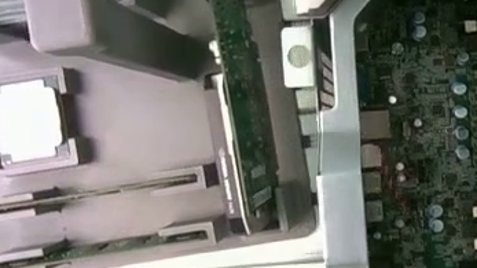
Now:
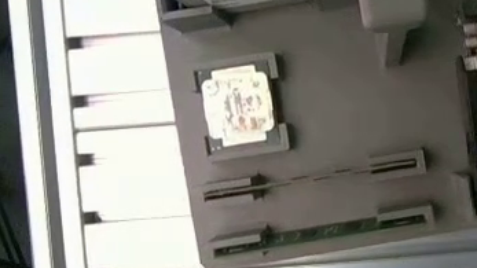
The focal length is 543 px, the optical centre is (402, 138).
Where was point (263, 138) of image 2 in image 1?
[52, 153]
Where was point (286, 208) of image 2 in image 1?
[80, 222]
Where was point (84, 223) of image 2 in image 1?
out of view
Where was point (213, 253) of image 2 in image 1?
out of view
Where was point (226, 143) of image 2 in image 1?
[15, 158]
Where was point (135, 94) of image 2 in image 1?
out of view
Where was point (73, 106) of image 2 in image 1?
out of view
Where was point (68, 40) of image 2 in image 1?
out of view
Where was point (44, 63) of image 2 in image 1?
out of view
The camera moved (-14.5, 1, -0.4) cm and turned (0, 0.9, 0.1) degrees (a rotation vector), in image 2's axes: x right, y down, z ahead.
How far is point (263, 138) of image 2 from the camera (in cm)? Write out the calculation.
Same point in image 1: (52, 153)
Lens distortion: too large to triangulate
Estimated depth ≈ 34.9 cm
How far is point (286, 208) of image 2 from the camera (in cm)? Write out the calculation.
Same point in image 1: (80, 222)
Lens distortion: small
Corrected for the turn = (80, 222) rotated by (0, -0.9, -0.1) degrees = (69, 223)
Parallax in x = 69 − 286 = -217 px
Pixels from centre = 69 − 402 = -333 px
Depth = (focal length × move right − pixels from centre × move ahead) ÷ parallax = (543 × (-14.5) − (-333) × (-0.4)) ÷ (-217) = (-7873.5 − 133.2) ÷ (-217) = -8006.7 ÷ (-217) = 36.9 cm
